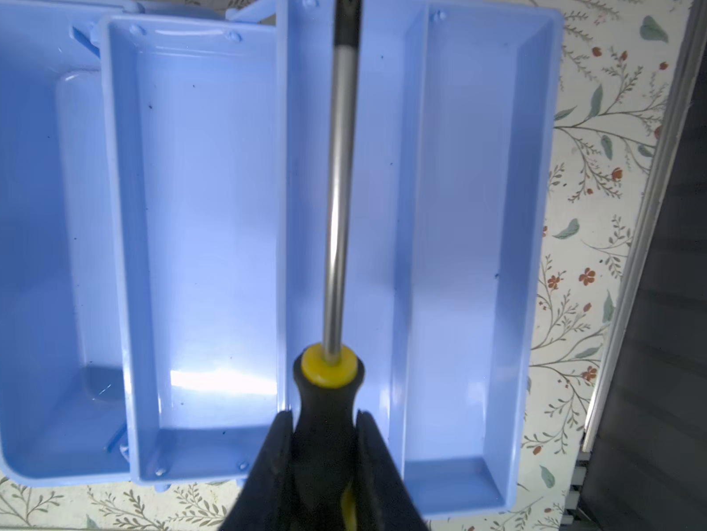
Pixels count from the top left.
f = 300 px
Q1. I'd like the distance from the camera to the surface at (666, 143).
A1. Approximately 317mm

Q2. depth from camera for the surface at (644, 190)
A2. Approximately 315mm

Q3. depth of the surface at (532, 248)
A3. Approximately 153mm

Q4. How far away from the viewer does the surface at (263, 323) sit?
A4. Approximately 178mm

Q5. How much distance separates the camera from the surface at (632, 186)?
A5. Approximately 310mm

